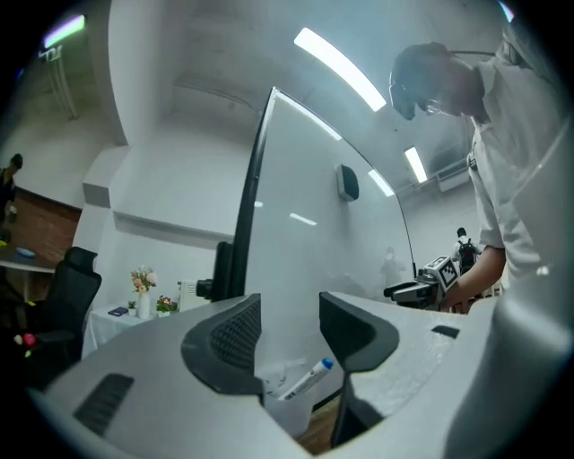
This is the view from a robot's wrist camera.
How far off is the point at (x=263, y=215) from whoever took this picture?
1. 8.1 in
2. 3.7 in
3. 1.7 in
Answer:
1
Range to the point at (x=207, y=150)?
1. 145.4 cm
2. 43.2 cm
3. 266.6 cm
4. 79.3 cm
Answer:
1
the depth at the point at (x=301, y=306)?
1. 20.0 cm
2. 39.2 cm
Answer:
1
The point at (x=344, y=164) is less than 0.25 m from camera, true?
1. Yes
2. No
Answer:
2
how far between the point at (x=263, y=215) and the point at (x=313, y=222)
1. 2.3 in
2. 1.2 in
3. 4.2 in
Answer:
3
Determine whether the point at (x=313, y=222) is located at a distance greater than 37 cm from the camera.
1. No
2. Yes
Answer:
1
